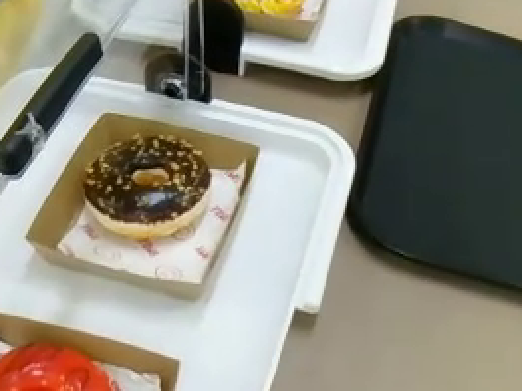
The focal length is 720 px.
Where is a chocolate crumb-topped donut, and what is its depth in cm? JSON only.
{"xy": [145, 187], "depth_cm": 51.8}
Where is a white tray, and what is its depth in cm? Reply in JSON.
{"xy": [344, 48], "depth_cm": 67.3}
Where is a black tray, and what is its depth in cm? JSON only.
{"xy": [499, 173], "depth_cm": 57.8}
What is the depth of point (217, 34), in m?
0.622
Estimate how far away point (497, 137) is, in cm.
60.5
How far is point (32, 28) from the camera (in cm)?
40.2
